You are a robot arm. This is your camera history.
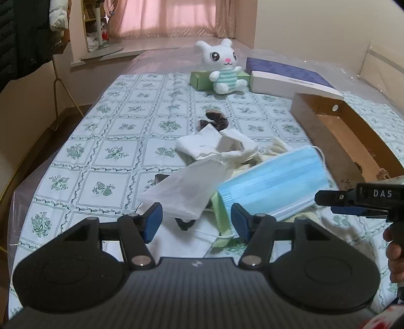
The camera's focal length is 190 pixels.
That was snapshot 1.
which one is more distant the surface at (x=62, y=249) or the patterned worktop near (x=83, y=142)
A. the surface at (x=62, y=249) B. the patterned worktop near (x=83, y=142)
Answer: B.
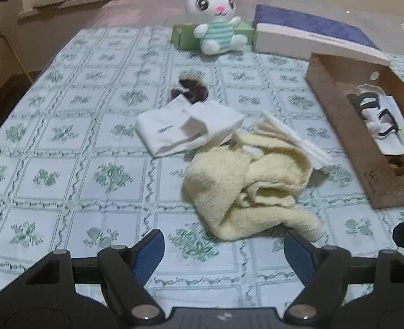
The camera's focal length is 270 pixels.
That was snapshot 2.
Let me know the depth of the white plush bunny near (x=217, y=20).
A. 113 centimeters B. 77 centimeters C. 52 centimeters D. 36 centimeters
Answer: C.
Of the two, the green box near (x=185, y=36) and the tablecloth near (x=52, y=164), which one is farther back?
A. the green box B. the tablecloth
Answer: A.
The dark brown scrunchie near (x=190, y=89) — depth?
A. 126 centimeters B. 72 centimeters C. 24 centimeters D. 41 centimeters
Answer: D.
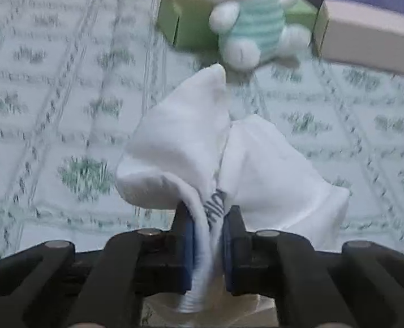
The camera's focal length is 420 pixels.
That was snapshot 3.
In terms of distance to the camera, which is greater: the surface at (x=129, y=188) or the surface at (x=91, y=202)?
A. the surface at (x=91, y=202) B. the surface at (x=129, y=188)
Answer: A.
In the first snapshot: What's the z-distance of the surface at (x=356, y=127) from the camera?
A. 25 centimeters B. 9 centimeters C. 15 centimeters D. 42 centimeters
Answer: D.
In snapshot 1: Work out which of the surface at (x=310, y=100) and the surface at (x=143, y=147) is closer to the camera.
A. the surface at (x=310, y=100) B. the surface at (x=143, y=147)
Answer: B.
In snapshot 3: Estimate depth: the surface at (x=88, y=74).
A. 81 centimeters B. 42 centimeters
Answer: B.
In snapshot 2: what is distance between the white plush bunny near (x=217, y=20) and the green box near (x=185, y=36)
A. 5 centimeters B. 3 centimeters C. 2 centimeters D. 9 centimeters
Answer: D.
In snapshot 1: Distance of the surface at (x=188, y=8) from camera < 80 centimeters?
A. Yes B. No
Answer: B.
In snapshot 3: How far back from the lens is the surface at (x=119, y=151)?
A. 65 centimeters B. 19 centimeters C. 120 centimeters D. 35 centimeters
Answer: D.
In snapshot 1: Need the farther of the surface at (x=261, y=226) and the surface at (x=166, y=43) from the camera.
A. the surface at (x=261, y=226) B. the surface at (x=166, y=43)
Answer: B.
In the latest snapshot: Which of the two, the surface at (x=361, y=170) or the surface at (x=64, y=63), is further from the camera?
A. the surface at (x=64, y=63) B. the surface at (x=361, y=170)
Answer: A.
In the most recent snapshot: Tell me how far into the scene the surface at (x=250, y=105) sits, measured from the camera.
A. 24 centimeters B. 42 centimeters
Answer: B.
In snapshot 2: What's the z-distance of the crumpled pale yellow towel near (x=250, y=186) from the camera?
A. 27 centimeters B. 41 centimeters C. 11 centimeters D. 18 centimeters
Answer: A.
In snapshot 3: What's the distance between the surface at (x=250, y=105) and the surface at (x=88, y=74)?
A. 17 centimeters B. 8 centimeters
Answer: A.
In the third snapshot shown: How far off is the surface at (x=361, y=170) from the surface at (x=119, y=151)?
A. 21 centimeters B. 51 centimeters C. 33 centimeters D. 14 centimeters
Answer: A.
